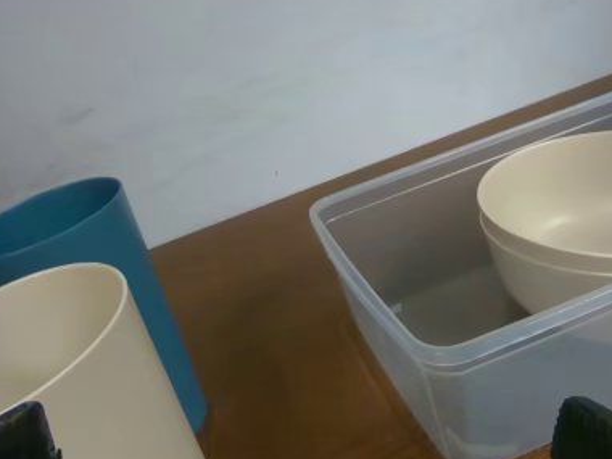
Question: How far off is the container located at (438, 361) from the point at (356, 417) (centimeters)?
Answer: Roughly 11.9 centimeters.

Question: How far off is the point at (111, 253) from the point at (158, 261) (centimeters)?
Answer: Roughly 32.1 centimeters.

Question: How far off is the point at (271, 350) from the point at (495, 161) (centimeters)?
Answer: Roughly 22.0 centimeters.

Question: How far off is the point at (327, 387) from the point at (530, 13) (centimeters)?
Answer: Roughly 57.4 centimeters.

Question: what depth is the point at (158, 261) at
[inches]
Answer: I'd say 23.7 inches.

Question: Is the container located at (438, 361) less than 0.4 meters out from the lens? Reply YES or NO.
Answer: YES

